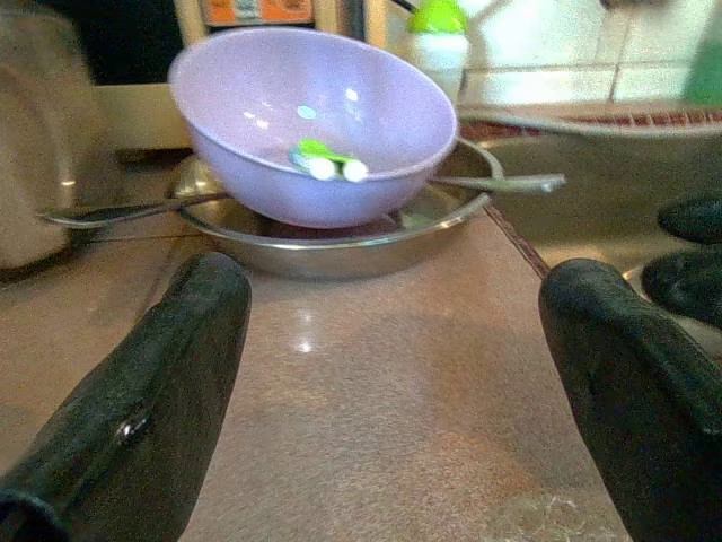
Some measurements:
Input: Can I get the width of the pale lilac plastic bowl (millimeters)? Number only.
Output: 121
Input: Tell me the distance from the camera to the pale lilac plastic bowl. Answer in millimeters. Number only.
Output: 253
